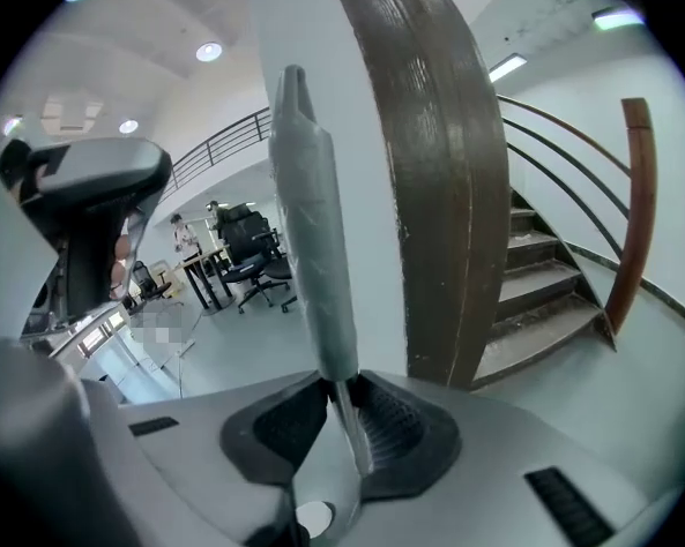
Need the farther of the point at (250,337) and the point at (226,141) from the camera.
The point at (226,141).

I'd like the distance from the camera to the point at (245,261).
~198 cm.

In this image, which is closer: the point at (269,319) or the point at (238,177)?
The point at (269,319).

